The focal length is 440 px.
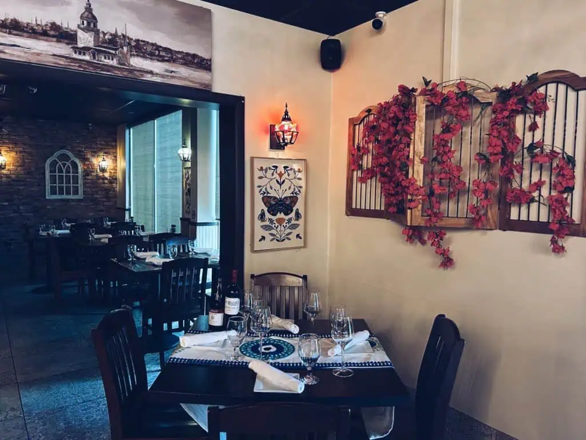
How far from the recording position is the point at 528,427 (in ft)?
7.75

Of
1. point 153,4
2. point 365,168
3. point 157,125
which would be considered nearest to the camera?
point 153,4

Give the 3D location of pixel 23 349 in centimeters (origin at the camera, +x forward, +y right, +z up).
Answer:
(393, -242, -116)

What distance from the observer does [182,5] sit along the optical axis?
292cm

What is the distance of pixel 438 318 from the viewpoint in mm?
2025

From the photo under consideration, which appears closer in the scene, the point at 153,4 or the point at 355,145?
the point at 153,4

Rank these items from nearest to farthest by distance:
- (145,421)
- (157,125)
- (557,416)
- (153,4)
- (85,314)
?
(145,421)
(557,416)
(153,4)
(85,314)
(157,125)

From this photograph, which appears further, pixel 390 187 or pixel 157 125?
pixel 157 125

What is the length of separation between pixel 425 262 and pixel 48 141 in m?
8.36

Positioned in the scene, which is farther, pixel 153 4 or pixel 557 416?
pixel 153 4

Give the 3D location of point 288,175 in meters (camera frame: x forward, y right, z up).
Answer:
(3.53, -0.04, 0.36)

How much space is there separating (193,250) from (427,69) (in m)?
3.07

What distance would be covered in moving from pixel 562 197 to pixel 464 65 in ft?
3.36

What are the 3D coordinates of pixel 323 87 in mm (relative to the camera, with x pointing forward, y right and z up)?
(3689, 253, 1114)

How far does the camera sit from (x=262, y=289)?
295cm

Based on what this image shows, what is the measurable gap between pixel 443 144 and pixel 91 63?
215cm

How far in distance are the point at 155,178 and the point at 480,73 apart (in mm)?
6661

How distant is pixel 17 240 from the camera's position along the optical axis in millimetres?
8414

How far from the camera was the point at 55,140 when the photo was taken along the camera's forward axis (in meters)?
8.80

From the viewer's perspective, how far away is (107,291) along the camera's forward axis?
5.16 meters

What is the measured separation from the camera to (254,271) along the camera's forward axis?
342 centimetres

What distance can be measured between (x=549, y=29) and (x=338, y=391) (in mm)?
2066

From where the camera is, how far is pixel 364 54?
340 cm
